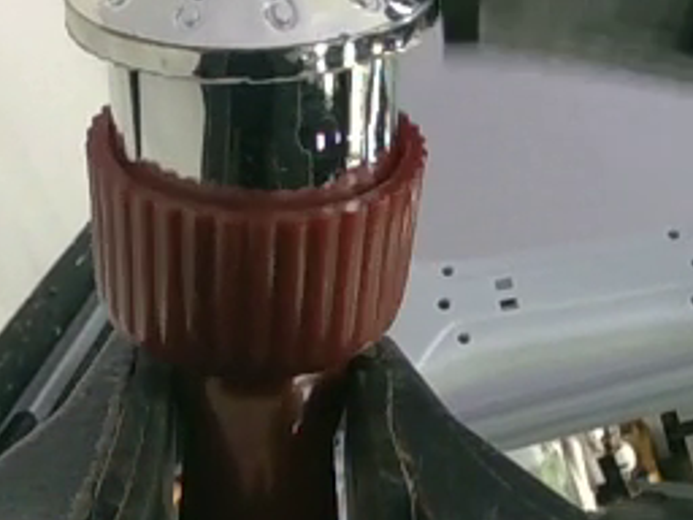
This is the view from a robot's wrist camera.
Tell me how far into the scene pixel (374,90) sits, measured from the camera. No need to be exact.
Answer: 4 in
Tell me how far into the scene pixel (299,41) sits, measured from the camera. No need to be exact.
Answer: 4 in
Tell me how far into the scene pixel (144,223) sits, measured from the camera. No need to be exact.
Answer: 4 in
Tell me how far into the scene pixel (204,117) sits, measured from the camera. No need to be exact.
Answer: 4 in
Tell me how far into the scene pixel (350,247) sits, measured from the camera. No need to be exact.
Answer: 4 in
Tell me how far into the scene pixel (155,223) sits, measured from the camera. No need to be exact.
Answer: 4 in
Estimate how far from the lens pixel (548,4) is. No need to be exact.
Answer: 4 in
